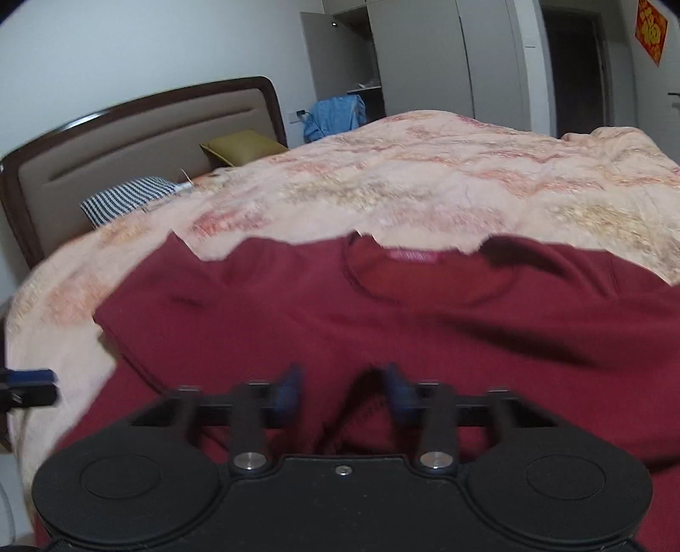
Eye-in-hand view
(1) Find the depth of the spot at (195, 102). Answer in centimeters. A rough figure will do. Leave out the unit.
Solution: 145
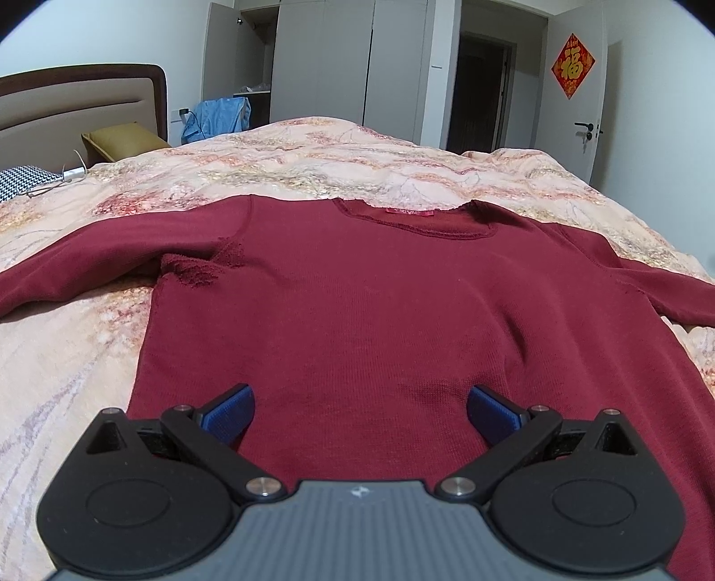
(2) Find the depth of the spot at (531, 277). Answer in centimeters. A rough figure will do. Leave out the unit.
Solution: 24
